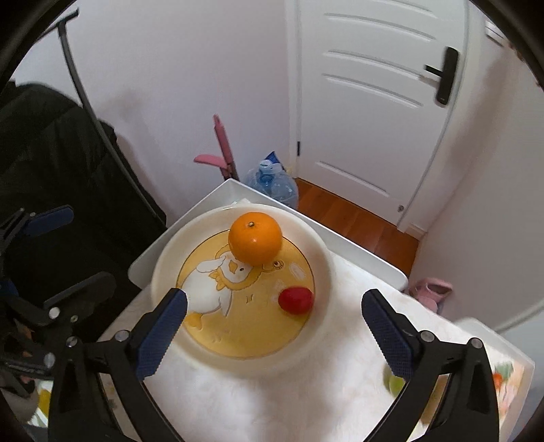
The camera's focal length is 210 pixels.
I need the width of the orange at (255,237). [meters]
Close to 0.058 meters.
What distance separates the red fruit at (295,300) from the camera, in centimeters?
Estimated at 19.4 centimeters.
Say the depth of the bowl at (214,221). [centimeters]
Maybe 25.7 centimeters.
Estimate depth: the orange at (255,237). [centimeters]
Its depth is about 21.2 centimeters.
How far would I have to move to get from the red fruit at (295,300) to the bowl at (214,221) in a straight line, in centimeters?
Just about 14.0 centimeters.
